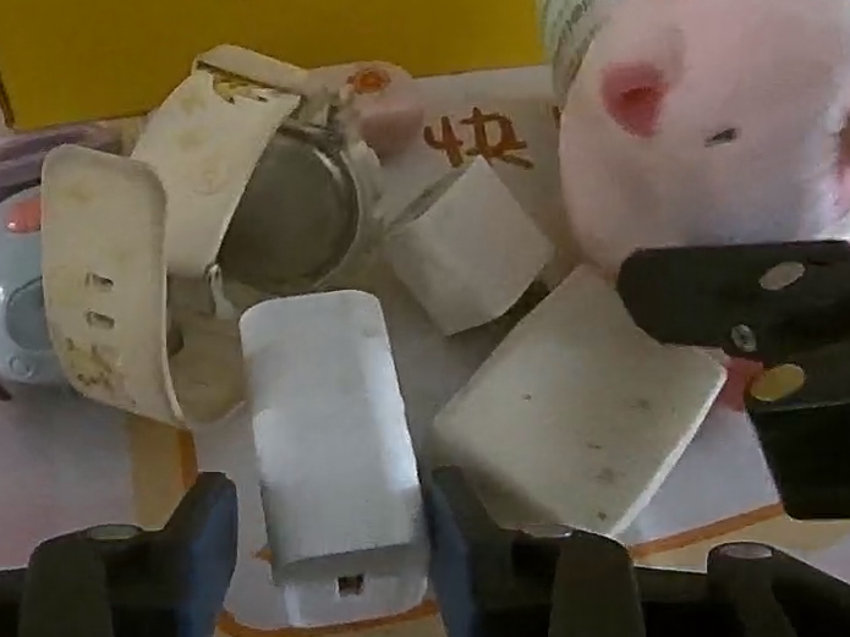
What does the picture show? Black gripper fingers are around a white rounded box, with a stained wristwatch, other white blocks and a pink rounded object nearby.
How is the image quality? The image is rather soft and grainy, with muted lighting.
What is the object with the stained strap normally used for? Telling the time
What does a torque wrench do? It tightens a bolt or nut to a chosen torque.
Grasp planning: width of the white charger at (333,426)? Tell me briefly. Best guess: 2.5 cm.
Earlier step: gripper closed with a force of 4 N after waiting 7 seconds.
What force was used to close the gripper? 4 N
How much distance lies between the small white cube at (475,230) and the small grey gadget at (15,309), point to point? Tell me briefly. Straight line: 9.6 cm.
